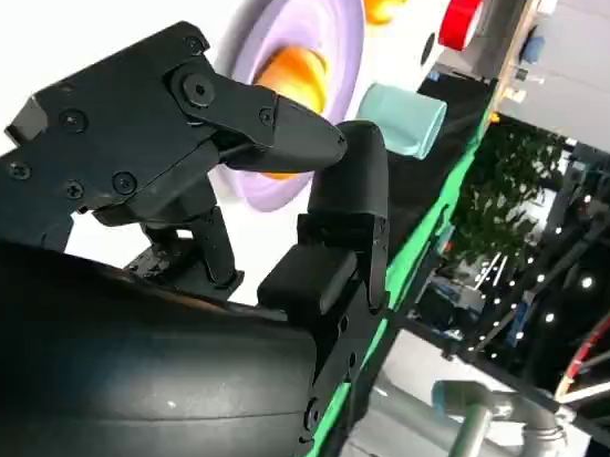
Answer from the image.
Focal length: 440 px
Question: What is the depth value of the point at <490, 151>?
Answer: ~3.9 m.

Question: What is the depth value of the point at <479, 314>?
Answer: ~5.1 m.

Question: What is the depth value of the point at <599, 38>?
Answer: ~1.9 m.

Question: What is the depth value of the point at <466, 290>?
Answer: ~4.8 m.

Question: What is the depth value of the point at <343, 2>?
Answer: ~0.4 m.

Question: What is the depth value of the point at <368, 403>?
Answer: ~1.2 m.

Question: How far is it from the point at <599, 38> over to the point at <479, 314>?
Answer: ~3.8 m.

